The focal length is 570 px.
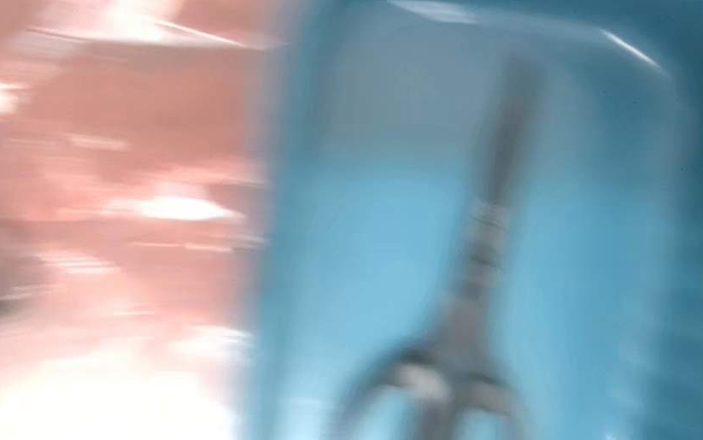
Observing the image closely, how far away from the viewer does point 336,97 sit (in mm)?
223

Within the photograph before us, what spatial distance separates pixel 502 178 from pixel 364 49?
7.0 cm

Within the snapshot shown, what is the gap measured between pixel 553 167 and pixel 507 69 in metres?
0.04

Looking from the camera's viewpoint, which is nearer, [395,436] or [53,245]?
[53,245]

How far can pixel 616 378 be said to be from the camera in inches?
9.63

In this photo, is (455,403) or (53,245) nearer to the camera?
(53,245)

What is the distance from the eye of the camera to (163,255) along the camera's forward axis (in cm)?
21.8

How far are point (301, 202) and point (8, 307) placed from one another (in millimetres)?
123

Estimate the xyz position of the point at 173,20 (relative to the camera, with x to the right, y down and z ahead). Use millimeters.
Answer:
(-69, -72, 213)

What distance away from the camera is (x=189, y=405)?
0.733 feet

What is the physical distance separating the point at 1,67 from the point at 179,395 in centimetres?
13.9

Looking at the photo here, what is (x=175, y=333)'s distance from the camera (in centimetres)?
22.1

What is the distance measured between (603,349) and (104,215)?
20.0 cm

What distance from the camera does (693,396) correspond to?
0.751 feet

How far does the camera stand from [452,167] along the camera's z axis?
0.23m

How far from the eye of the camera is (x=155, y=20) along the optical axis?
0.695 feet

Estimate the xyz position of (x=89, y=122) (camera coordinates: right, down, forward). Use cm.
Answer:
(-10.3, -3.6, 21.0)

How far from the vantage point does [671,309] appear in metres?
0.24

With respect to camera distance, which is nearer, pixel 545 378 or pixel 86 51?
pixel 86 51

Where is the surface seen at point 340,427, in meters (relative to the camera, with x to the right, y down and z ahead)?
(-0.006, 0.077, 0.232)
